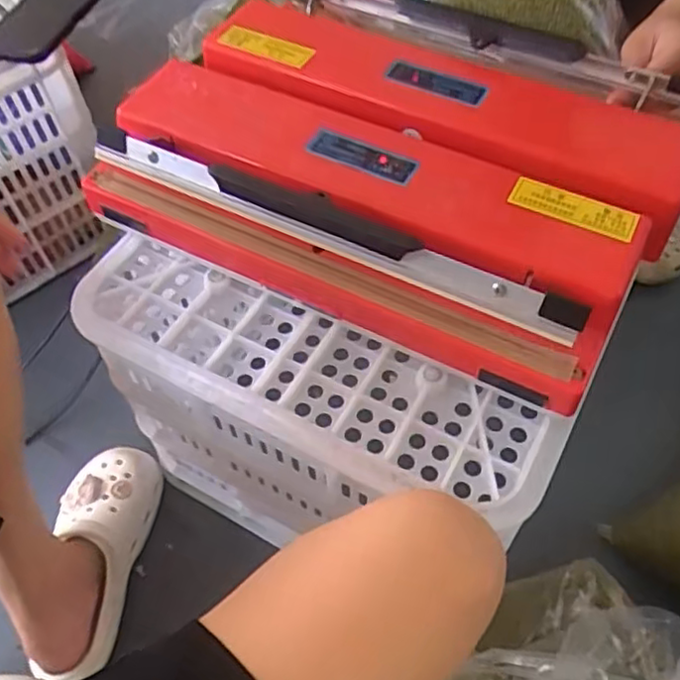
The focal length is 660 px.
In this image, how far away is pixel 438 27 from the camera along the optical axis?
566 mm

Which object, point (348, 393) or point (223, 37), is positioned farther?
point (223, 37)

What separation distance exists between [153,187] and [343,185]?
15.4 cm

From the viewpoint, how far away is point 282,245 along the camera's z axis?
50.5 cm

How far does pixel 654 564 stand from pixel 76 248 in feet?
2.727

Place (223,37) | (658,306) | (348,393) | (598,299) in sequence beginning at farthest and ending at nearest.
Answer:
(658,306) > (223,37) > (348,393) > (598,299)

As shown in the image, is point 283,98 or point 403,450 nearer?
point 403,450

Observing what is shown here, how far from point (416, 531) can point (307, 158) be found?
289 millimetres

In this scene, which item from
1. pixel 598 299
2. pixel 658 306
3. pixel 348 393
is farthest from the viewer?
pixel 658 306

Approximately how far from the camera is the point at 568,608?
0.586m

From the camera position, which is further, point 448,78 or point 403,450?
point 448,78

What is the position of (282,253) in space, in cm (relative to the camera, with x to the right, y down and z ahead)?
(-4.5, -6.7, 51.4)

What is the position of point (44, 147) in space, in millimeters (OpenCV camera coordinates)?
(-365, -238, 819)

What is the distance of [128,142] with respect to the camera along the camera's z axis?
0.505 m

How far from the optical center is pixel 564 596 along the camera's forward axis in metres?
0.593

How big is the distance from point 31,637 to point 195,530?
0.197 m

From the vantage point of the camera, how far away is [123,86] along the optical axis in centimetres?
119.4

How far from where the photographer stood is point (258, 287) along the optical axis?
0.538 meters

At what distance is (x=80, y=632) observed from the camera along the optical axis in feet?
2.102

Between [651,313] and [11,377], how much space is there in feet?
2.500

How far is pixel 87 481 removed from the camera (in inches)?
28.80

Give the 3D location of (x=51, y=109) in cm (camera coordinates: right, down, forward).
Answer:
(-34.2, -27.3, 78.6)

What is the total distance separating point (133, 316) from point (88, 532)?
26.2 cm
